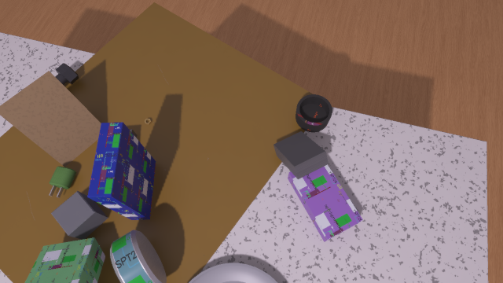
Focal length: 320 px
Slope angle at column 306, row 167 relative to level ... 55°
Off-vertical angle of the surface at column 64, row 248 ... 58°
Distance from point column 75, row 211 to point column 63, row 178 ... 7.5 cm
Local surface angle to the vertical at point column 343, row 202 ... 90°
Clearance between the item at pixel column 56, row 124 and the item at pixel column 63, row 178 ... 0.7 cm
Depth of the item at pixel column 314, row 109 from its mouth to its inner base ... 2.1 cm
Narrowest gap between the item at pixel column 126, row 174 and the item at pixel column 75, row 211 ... 3.6 cm
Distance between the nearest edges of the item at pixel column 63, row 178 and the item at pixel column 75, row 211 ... 3.2 cm
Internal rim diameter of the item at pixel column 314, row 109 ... 4.8 cm
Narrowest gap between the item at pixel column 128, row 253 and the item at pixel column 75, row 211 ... 5.4 cm
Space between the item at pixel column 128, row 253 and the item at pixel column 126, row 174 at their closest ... 2.2 cm
